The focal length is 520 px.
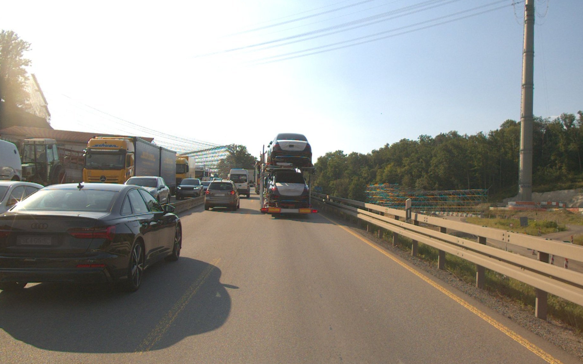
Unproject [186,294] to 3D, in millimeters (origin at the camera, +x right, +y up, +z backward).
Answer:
(-1417, -1451, -6979)

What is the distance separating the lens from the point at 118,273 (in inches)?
251

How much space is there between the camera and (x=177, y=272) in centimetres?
882

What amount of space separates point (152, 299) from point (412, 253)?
289 inches

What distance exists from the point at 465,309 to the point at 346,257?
4671 millimetres

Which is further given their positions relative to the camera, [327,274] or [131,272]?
[327,274]

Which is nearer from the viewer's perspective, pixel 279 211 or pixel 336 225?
pixel 336 225

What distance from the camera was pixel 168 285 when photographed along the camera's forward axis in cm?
758

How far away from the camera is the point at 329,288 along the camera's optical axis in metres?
7.54

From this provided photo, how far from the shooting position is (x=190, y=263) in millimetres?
9608

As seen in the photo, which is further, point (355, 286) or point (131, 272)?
point (355, 286)

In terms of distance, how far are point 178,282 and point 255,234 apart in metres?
7.30

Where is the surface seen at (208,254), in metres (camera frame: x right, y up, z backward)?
(-1.75, -1.47, -10.94)

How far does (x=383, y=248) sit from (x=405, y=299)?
5432 millimetres

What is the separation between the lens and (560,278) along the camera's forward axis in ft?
18.8

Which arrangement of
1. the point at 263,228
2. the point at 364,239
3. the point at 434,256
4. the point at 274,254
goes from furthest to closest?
the point at 263,228, the point at 364,239, the point at 434,256, the point at 274,254

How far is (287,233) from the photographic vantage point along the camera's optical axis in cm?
1593

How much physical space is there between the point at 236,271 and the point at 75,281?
3655 mm

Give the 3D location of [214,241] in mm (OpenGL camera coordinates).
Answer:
(-1977, -1464, -13327)

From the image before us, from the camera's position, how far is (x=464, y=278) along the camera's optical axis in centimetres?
895

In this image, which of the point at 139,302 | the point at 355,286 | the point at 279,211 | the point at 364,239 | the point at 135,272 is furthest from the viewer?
the point at 279,211

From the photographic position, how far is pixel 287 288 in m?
7.39

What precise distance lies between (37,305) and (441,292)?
5.34 meters
